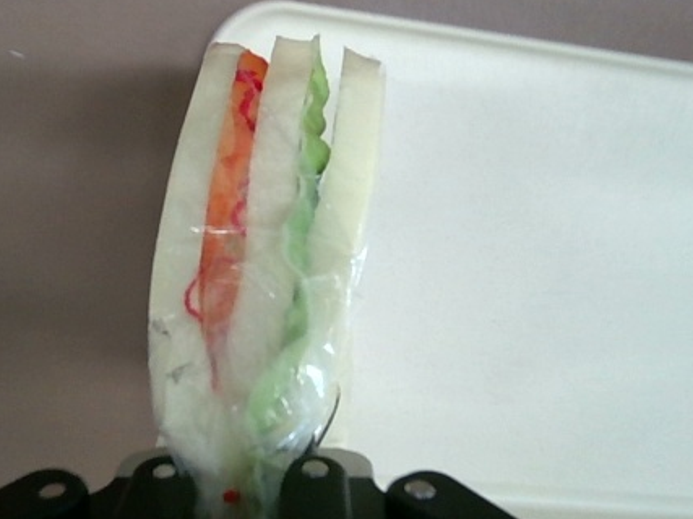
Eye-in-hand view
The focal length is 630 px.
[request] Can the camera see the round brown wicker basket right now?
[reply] No.
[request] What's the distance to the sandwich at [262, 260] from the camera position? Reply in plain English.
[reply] The camera is 13 centimeters from the sandwich at [262, 260].
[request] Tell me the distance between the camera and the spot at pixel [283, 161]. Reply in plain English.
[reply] It's roughly 14 centimeters from the lens.
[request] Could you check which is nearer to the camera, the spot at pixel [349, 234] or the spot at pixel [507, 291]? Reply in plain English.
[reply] Going with the spot at pixel [349, 234].
